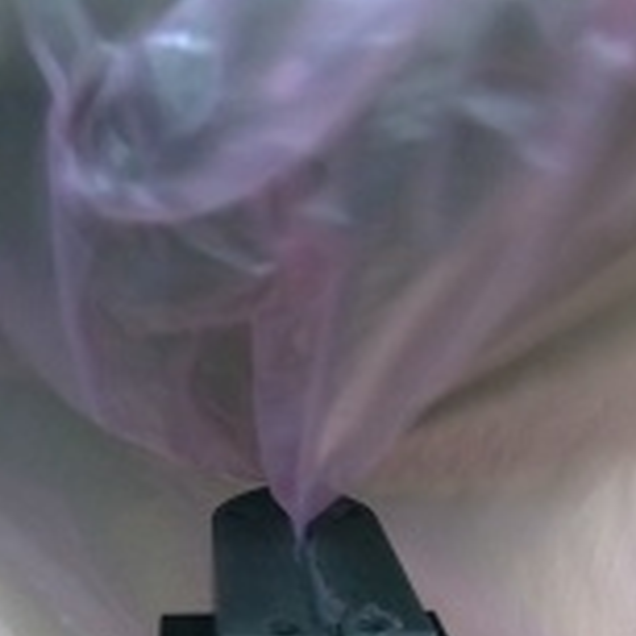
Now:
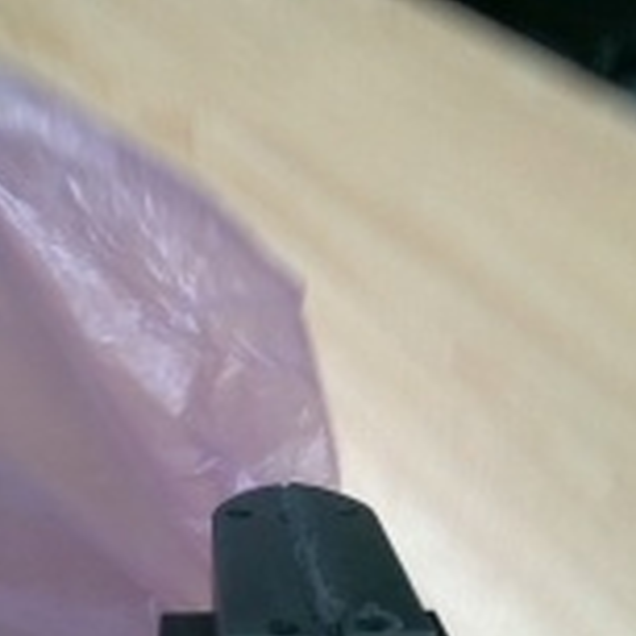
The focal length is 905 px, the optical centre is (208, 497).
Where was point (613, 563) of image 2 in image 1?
out of view
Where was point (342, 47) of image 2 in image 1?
out of view
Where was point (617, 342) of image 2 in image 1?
out of view
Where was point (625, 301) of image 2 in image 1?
out of view
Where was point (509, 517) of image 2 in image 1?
out of view
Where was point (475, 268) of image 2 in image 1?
out of view
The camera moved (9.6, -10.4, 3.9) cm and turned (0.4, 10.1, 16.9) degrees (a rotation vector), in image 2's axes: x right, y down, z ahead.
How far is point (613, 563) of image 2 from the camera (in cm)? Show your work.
Match in image 1: out of view, so can't triangulate
Estimated depth ~ 28.3 cm
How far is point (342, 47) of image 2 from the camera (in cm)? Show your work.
Match in image 1: out of view, so can't triangulate
Estimated depth ~ 46.8 cm
